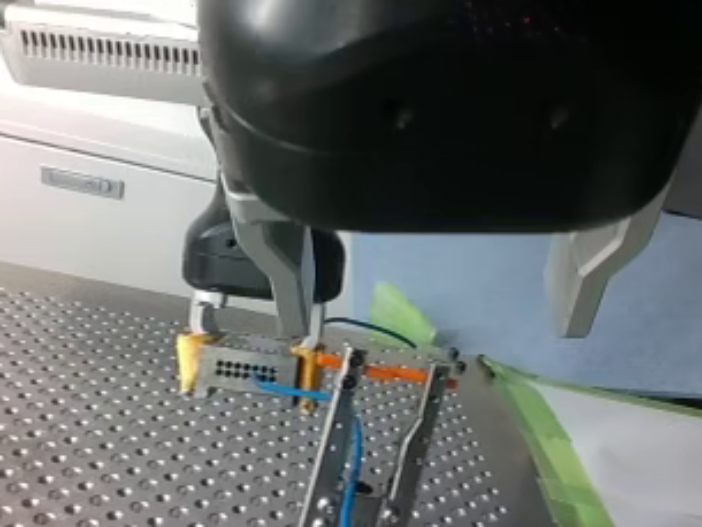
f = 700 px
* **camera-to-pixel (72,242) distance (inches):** 43.5
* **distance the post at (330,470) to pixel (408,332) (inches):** 20.9
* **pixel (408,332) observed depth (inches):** 28.6
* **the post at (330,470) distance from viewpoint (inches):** 7.8
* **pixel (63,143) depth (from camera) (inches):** 42.2
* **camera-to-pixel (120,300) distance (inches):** 24.5
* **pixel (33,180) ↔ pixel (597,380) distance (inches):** 33.5
